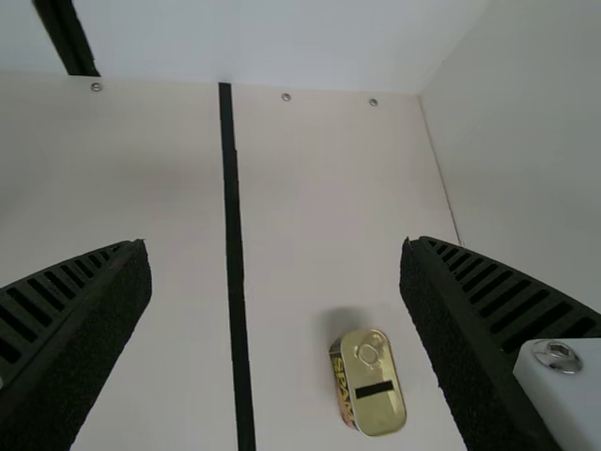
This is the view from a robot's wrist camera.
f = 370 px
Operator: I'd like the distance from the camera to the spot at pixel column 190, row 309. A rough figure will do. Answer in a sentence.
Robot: It's about 0.40 m away.
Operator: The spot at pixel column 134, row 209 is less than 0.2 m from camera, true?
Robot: no
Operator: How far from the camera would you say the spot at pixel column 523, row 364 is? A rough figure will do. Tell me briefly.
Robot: Close to 0.06 m.
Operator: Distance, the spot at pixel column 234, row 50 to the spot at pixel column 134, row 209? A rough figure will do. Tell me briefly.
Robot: Around 0.24 m.
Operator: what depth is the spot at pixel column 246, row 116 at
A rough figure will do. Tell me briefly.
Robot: Depth: 0.52 m.
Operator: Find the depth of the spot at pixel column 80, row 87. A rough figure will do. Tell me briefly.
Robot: 0.48 m.
